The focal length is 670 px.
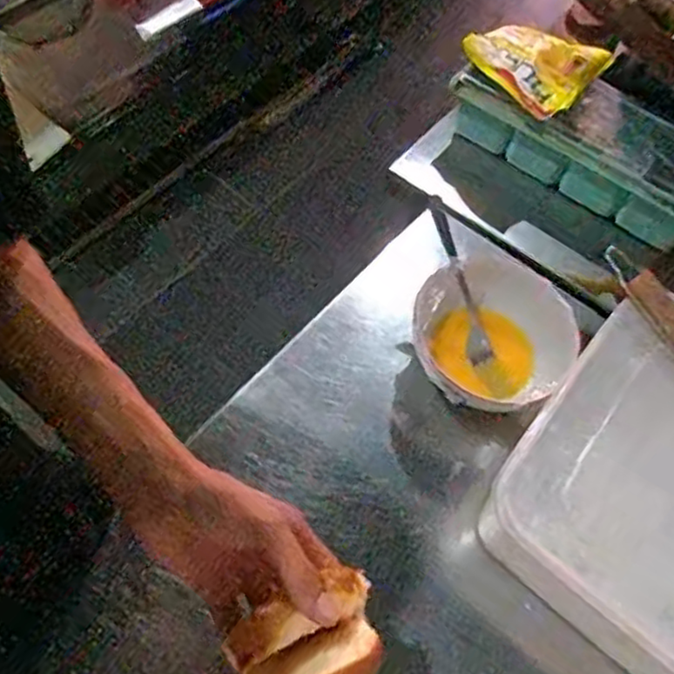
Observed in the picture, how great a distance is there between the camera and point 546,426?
0.54 m

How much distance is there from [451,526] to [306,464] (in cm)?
13.6

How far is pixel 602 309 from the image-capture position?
70.7 centimetres

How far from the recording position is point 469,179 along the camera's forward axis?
0.88 metres

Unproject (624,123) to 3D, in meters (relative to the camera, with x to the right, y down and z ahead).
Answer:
(0.312, -0.233, 0.735)

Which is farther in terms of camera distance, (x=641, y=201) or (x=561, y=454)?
(x=641, y=201)

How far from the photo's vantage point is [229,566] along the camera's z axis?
1.343 ft

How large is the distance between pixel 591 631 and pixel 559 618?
3.5 centimetres

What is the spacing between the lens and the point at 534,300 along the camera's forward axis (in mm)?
643

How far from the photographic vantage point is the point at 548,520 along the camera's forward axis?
50.2 cm

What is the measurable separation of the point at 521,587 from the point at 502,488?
0.12m

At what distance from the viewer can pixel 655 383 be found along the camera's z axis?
0.56 m

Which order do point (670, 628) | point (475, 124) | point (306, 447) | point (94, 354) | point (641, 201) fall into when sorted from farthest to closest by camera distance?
point (475, 124), point (641, 201), point (306, 447), point (670, 628), point (94, 354)

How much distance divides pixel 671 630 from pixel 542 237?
1.379ft

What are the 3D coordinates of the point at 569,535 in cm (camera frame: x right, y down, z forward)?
(16.6, 14.2, 50.1)

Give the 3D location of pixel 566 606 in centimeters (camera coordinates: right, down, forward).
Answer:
(17.3, 20.4, 53.1)

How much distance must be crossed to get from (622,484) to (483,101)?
1.514ft

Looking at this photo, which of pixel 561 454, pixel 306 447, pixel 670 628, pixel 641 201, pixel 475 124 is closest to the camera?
pixel 670 628

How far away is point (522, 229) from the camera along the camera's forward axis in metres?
0.77

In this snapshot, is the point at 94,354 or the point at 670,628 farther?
the point at 670,628

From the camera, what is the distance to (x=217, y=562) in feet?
1.34

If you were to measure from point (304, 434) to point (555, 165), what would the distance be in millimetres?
423
